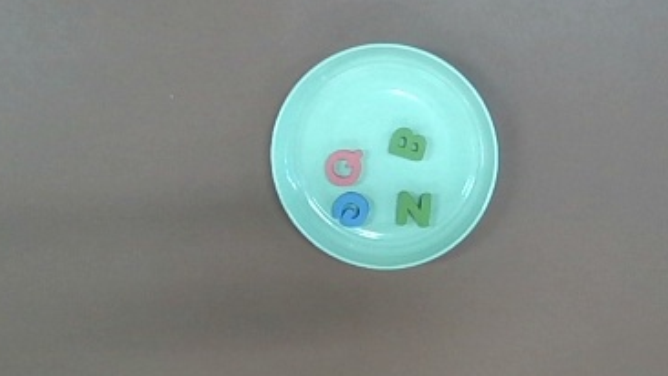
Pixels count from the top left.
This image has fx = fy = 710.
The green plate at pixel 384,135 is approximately 20 centimetres in width.
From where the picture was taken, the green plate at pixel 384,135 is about 63 centimetres away.
